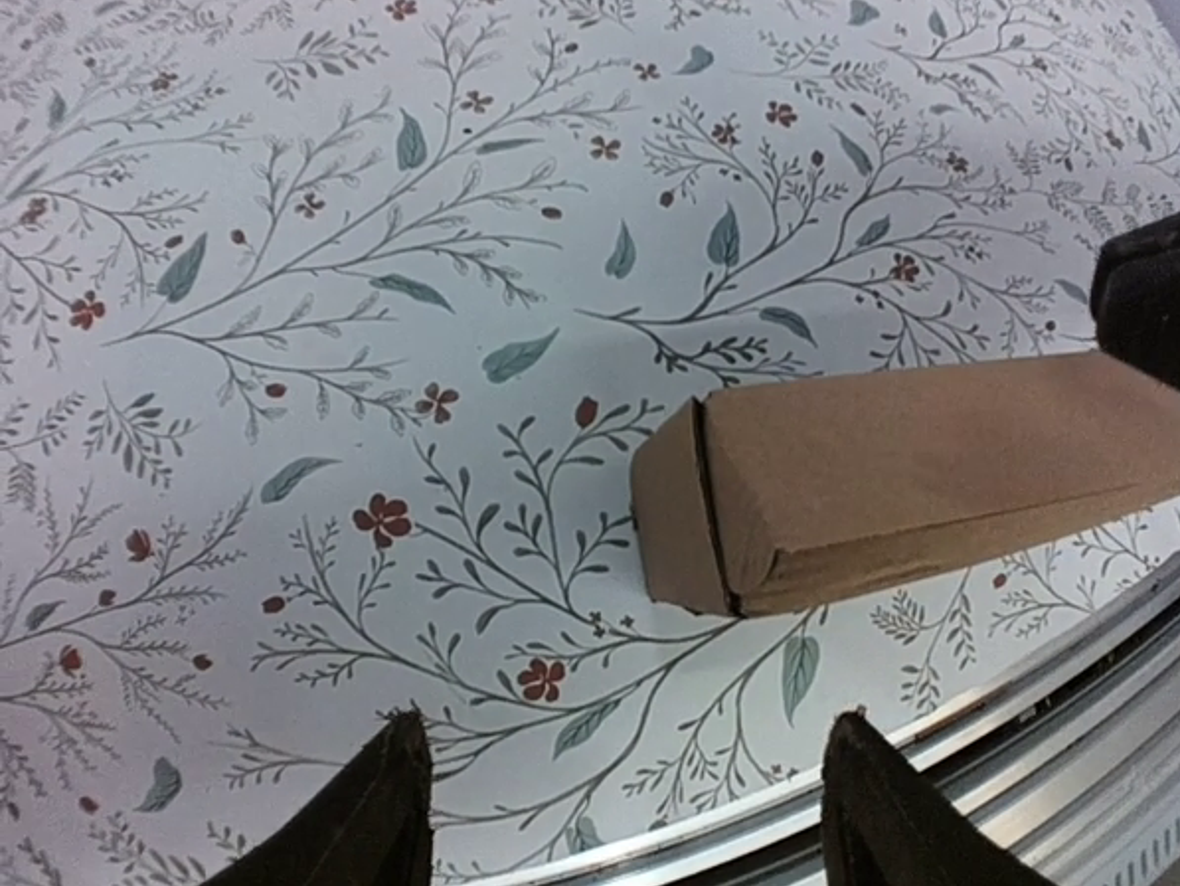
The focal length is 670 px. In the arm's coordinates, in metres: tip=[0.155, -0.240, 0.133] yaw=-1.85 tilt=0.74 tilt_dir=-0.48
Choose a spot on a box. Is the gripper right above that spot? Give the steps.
Box: at (787, 495)
Going straight down, the gripper lands at: (555, 669)
Error right in the image ≈ 0.038 m
Error up in the image ≈ 0.045 m
Image right, in the arm's axes = (cos(yaw), sin(yaw)) = (cos(-1.85), sin(-1.85)) = (-0.276, -0.961)
Image up, in the arm's axes = (-sin(yaw), cos(yaw)) = (0.961, -0.276)
Move = error right × image right + error up × image up = 0.038 × (-0.276, -0.961) + 0.045 × (0.961, -0.276) = (0.033, -0.049) m
Goal = tip + move = (0.155, -0.240) + (0.033, -0.049) = (0.188, -0.289) m
Length of the move = √(0.033² + (-0.049)²) = 0.059 m
Lined up (within 0.02 m)? 0.059 ≥ 0.02, so no
